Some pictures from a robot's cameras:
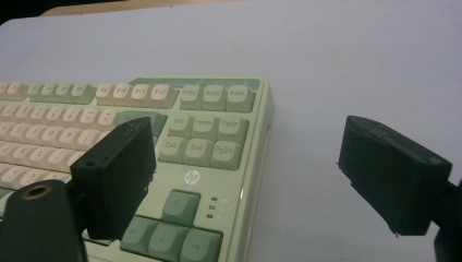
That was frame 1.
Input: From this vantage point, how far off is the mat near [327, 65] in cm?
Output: Approximately 22.9 centimetres.
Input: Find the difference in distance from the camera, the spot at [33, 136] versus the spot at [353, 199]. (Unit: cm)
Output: The spot at [33, 136] is 4.4 centimetres farther back.
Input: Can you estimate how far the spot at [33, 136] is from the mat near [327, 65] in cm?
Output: Estimated: 26.8 centimetres.
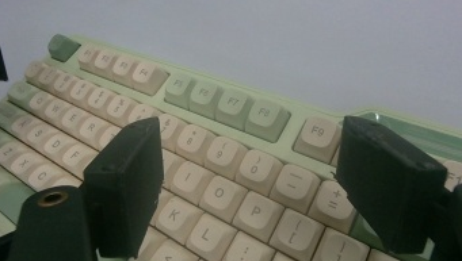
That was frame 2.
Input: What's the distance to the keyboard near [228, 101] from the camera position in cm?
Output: That's 15.7 centimetres.
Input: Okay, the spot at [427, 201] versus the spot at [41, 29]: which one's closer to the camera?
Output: I'd say the spot at [427, 201].
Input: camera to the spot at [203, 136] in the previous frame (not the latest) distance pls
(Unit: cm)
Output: The depth is 15.9 centimetres.
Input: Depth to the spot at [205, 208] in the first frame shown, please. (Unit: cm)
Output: 13.5 centimetres, roughly.
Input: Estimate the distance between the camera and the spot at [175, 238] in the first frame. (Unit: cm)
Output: 12.2 centimetres.
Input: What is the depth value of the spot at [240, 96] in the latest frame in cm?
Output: Maybe 15.6 centimetres.
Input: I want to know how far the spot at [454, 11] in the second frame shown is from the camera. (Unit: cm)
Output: Close to 21.6 centimetres.
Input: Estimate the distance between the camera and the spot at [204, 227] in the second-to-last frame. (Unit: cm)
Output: Close to 12.8 centimetres.
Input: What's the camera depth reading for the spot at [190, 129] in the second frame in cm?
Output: The spot at [190, 129] in the second frame sits about 15.5 centimetres away.
